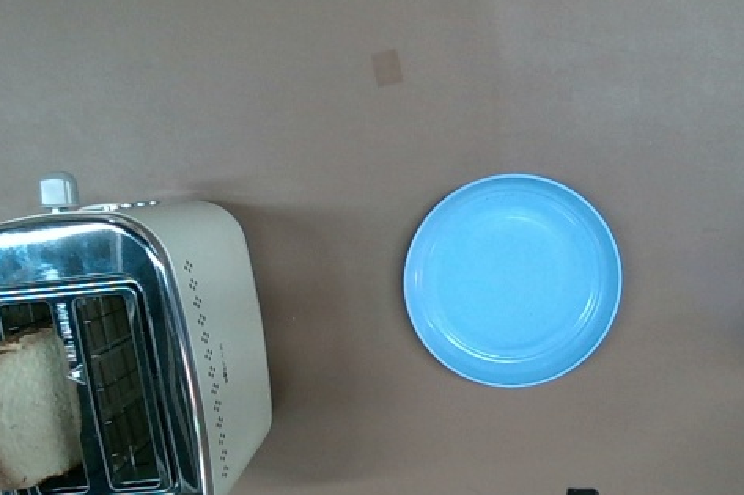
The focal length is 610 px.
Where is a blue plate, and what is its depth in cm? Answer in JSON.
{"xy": [511, 285], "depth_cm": 57.3}
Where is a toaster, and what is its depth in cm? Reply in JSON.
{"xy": [142, 285], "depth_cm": 39.9}
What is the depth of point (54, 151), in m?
0.57
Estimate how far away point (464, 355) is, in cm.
58.1
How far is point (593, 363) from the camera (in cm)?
59.3
